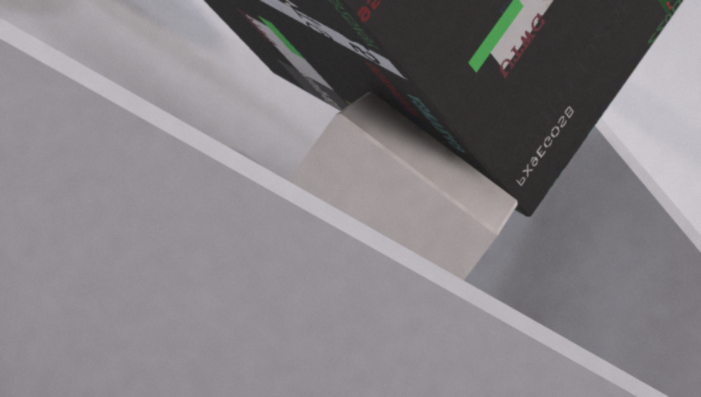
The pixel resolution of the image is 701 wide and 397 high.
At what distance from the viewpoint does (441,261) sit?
64.3 cm

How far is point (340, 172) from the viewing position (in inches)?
25.37

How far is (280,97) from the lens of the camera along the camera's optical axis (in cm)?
87.6

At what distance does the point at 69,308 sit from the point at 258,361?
0.134 ft

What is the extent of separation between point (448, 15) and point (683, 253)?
0.118 metres

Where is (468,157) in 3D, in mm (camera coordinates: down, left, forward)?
(-12, -34, 689)

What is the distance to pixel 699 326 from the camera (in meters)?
0.685

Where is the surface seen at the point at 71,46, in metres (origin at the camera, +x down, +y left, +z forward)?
(-0.048, 0.088, 0.753)

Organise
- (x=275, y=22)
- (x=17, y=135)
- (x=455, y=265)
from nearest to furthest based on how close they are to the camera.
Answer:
(x=17, y=135)
(x=455, y=265)
(x=275, y=22)

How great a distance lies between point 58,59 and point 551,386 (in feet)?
0.418

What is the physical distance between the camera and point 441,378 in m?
0.487

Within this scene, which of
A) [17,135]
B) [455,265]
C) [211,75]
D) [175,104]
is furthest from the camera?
[211,75]

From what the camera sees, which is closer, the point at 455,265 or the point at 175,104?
the point at 455,265

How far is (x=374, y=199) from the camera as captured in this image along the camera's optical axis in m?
0.644

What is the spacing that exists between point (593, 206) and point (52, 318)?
33.1 centimetres

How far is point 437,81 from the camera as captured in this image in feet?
2.137

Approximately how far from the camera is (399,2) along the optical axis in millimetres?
624

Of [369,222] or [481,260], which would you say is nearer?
[369,222]

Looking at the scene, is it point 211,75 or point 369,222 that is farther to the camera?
point 211,75

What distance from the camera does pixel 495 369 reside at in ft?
1.605

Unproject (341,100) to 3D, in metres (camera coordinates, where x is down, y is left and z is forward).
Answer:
(-0.031, 0.003, 0.741)

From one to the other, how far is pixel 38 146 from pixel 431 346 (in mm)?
94

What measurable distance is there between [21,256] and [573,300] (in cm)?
32.2
